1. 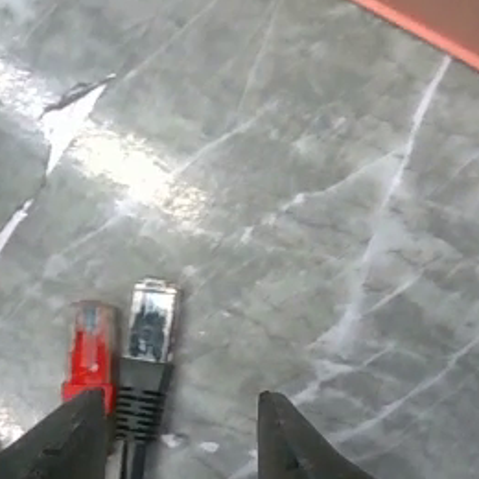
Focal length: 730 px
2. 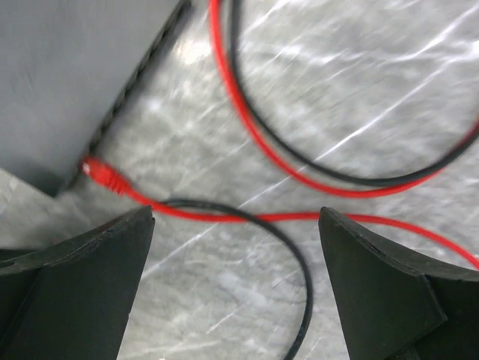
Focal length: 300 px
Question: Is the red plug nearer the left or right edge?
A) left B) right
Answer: A

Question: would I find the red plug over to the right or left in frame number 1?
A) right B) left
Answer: B

